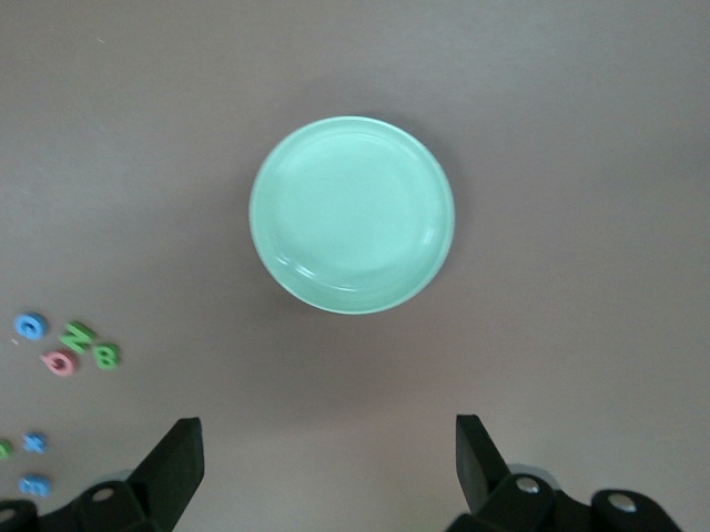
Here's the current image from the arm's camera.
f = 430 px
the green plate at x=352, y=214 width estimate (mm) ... 200
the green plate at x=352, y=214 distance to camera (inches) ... 17.4
